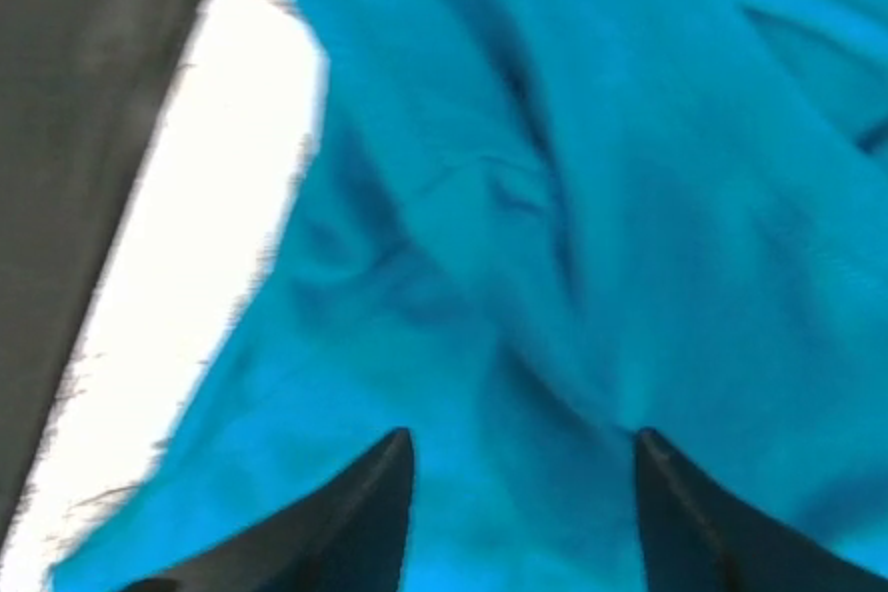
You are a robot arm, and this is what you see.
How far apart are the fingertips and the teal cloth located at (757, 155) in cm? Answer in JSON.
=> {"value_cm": 7.9}
